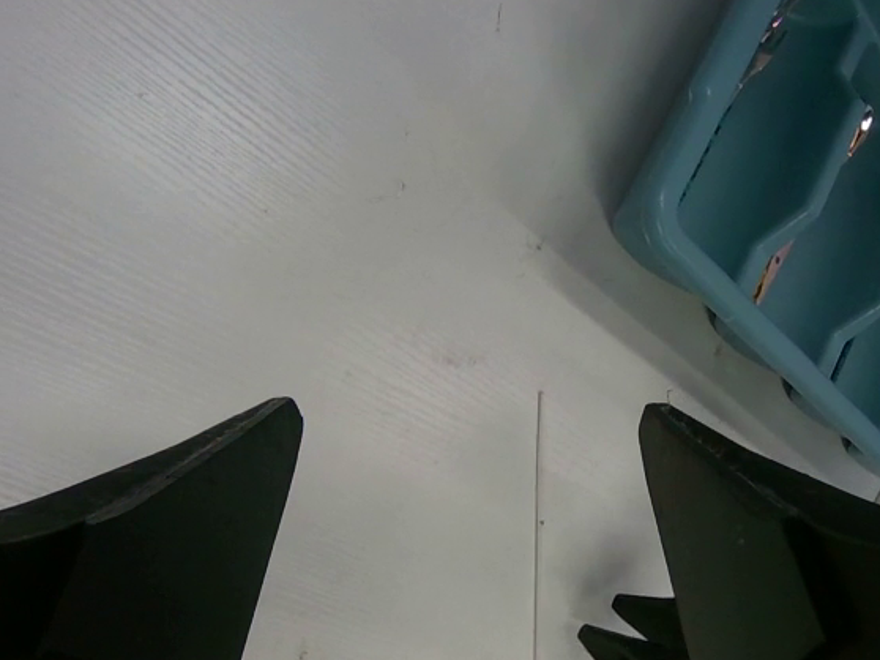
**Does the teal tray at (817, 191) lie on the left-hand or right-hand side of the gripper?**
right

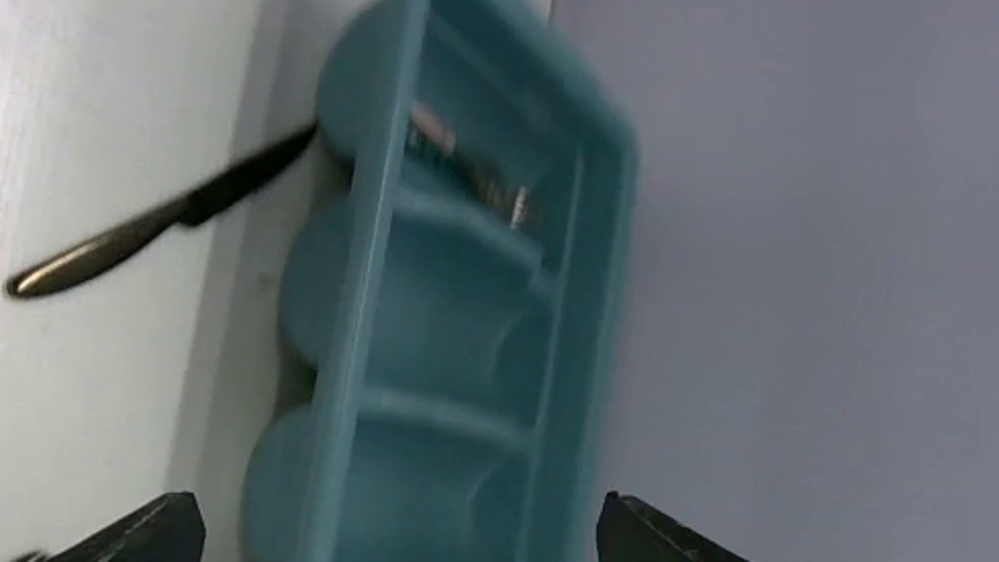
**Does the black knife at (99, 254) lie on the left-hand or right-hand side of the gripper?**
left

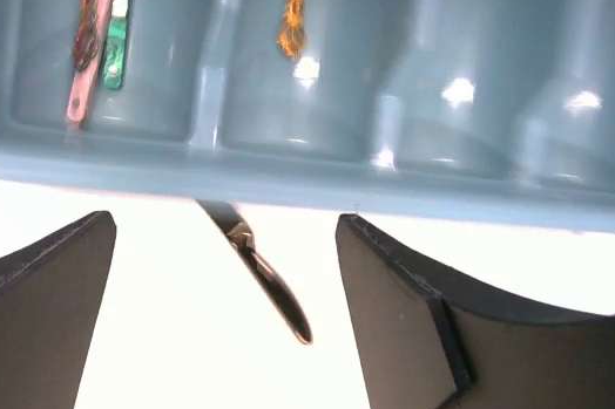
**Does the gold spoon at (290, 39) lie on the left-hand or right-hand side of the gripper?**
right

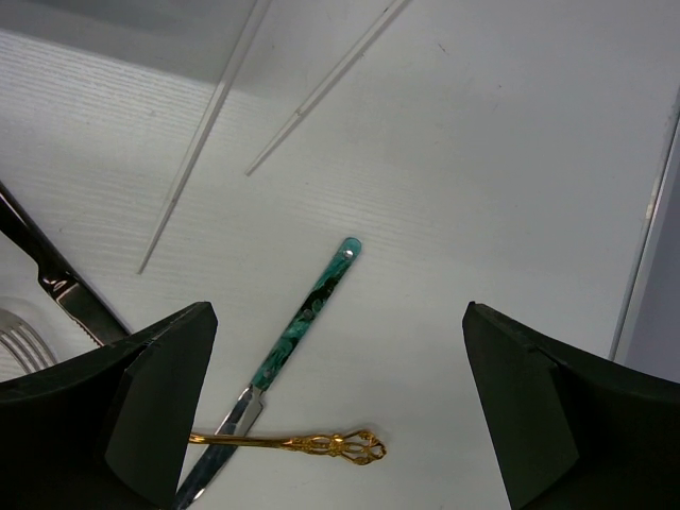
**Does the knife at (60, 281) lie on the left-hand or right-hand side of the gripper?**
left

